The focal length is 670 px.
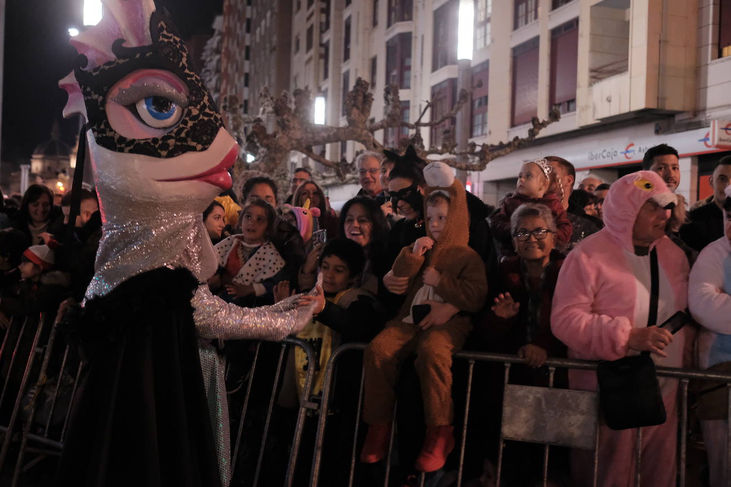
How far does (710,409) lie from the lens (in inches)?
127

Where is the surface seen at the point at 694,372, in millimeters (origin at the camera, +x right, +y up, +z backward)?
(1507, -589, -3087)

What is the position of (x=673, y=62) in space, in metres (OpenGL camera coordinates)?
(5.91, 3.46, -12.89)

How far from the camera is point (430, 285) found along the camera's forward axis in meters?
3.70

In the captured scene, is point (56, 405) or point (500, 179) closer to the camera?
point (56, 405)

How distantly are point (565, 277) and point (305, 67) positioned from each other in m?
35.1

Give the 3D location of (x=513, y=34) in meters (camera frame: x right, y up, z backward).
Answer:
(4.00, 5.68, -18.21)

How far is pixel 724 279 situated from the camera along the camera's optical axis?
10.9ft

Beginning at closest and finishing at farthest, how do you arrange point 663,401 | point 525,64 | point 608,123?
point 663,401, point 608,123, point 525,64

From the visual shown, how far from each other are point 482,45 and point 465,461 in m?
18.1

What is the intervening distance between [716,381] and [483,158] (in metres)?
12.0

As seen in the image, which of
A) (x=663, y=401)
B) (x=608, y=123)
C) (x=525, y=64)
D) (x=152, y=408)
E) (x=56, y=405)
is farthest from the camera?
(x=525, y=64)

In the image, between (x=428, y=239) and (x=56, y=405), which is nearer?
(x=428, y=239)

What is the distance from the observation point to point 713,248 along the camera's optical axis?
3.40m

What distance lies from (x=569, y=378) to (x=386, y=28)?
25.3 m

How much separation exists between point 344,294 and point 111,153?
1.81 metres

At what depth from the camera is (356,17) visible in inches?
1174

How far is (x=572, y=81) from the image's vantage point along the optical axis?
1584 centimetres

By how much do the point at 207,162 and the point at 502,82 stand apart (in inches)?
661

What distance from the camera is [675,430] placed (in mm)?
3359

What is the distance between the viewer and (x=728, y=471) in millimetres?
3062

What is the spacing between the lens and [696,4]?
12862 mm

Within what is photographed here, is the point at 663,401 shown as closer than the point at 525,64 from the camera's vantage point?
Yes
